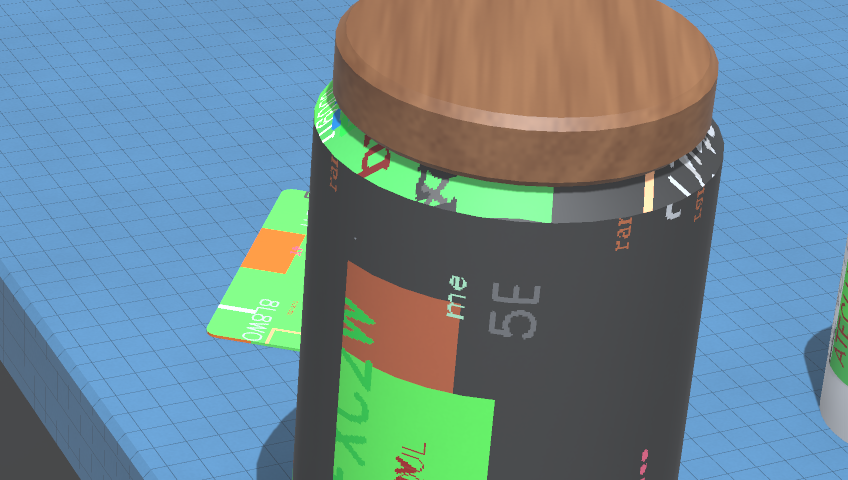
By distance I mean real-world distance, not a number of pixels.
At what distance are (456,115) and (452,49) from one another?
0.027 metres

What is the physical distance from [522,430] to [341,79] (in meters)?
0.079

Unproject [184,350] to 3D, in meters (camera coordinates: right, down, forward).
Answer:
(-0.061, 0.028, 0.684)

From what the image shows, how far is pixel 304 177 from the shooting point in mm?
774

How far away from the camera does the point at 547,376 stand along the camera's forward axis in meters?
0.534

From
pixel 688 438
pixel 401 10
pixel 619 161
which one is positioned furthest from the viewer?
pixel 688 438

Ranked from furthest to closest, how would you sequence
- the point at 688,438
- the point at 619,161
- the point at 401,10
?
1. the point at 688,438
2. the point at 401,10
3. the point at 619,161

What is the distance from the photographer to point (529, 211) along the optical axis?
1.699 ft

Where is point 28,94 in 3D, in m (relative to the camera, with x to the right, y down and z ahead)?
(-0.119, -0.044, 0.809)

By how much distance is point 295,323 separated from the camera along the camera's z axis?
69.8 cm

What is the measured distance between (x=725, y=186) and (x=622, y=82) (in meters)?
0.265

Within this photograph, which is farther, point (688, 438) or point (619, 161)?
point (688, 438)

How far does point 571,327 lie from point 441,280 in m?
0.028

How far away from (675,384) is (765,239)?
0.689 ft

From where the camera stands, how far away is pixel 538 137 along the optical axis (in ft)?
1.681

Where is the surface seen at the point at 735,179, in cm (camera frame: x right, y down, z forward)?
(9.2, -1.8, 79.3)

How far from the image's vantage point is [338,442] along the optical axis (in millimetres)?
560

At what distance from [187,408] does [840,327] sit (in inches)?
6.40

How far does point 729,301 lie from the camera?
72.7 cm

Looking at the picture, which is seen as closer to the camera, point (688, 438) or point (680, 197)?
point (680, 197)

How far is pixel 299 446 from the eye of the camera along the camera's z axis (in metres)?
0.580

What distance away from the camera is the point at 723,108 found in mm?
836
